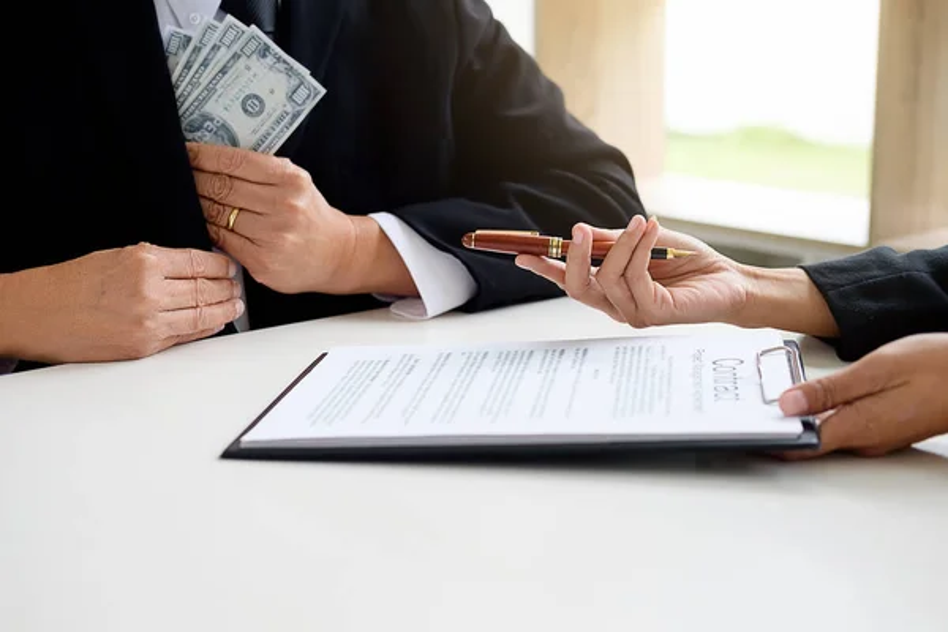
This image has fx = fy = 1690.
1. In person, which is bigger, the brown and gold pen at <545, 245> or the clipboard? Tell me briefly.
In real life, the clipboard.
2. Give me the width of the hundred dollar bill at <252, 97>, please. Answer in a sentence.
My estimate is 2.6 inches.
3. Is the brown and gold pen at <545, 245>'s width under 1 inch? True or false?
True.
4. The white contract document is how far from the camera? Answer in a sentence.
I'd say 34.2 inches.
